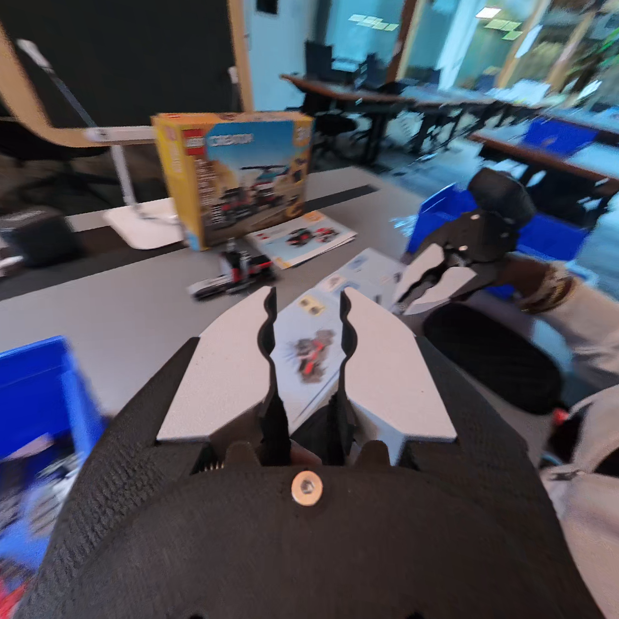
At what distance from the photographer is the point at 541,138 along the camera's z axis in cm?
149.2

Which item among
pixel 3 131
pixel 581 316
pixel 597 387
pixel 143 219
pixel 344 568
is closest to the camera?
pixel 344 568

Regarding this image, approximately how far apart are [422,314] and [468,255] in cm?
14.0

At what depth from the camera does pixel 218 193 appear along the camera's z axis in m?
0.42

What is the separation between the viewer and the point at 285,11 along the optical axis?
13.216ft

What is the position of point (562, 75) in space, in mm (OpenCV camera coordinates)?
(4351, -4030, 4468)

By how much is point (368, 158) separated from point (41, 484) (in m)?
3.80

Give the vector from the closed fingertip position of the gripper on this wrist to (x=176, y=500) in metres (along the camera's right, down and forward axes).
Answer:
(-0.024, 0.045, -0.096)

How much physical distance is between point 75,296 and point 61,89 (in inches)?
9.92

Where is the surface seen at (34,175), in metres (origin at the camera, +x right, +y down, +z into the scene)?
(-1.923, -0.940, 1.817)

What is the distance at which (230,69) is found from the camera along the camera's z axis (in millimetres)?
432

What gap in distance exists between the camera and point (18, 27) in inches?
10.96

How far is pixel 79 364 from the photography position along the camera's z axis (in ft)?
0.95

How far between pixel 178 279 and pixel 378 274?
0.34 metres

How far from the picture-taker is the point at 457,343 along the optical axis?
1.203 ft

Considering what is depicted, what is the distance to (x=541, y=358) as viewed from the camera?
1.213 feet

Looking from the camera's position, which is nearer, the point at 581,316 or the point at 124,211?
the point at 581,316

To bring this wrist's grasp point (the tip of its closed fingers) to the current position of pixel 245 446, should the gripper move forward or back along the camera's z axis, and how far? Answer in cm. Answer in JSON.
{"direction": "back", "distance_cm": 8.4}

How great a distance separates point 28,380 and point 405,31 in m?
5.15

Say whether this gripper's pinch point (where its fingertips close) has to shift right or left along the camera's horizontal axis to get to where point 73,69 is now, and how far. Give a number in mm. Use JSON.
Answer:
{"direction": "left", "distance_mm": 286}

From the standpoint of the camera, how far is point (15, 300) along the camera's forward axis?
33.4 cm

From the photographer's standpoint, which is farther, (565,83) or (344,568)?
(565,83)

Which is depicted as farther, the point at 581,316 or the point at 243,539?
the point at 581,316

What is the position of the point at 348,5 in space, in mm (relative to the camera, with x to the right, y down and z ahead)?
(632, -4898, 4190)

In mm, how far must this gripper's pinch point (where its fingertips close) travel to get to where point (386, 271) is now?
392

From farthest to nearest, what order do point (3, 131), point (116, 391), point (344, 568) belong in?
point (3, 131)
point (116, 391)
point (344, 568)

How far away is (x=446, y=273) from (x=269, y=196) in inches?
13.81
